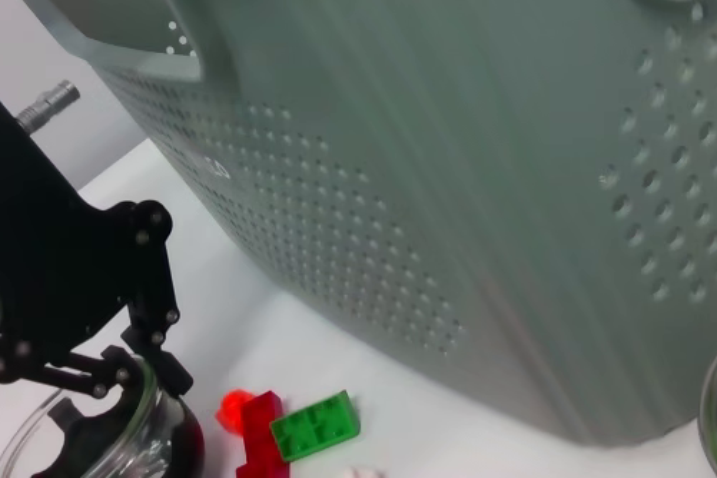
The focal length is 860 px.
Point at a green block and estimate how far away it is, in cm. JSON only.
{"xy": [314, 428], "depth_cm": 33.9}
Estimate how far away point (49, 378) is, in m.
0.32
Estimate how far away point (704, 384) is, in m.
0.25
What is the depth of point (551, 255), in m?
0.22
